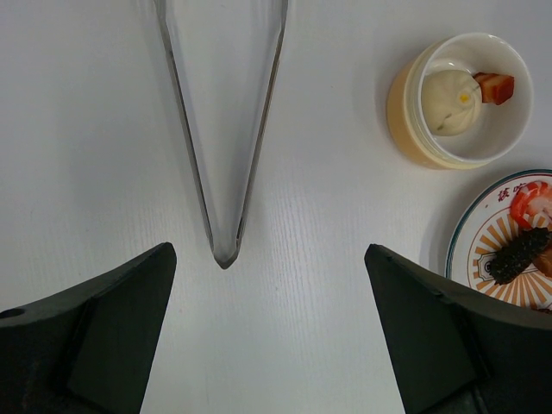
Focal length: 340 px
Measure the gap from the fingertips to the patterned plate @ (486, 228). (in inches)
Roughly 12 in.

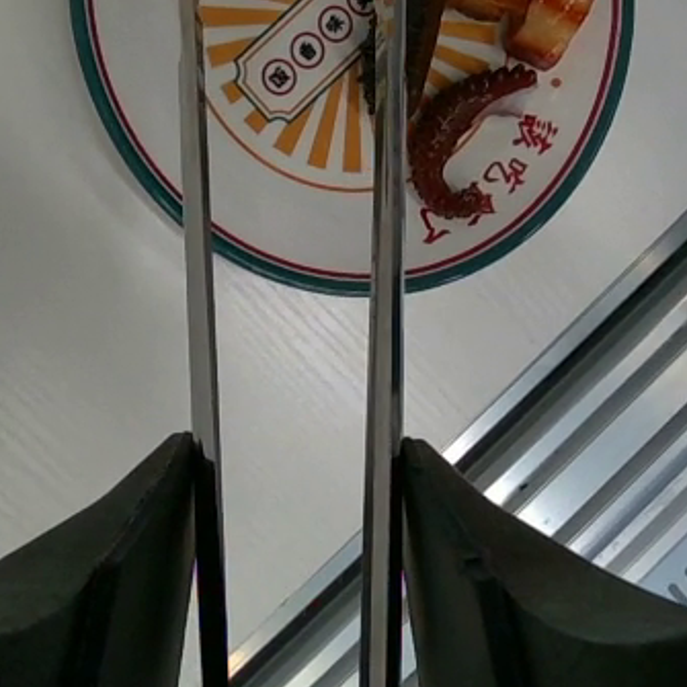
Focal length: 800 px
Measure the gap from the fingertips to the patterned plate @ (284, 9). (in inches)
Roughly 8 in.

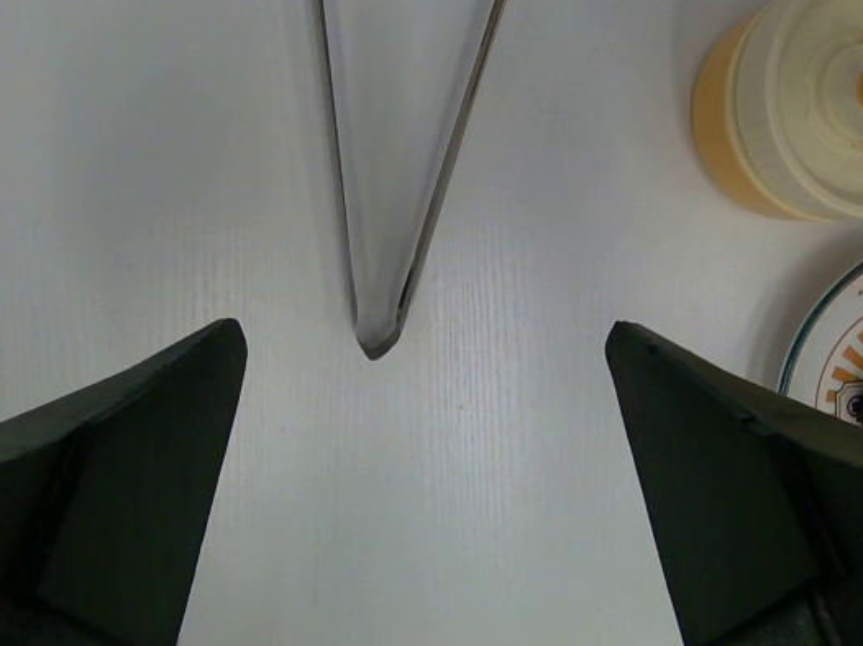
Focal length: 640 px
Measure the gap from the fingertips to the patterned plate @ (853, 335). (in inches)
Roughly 12 in.

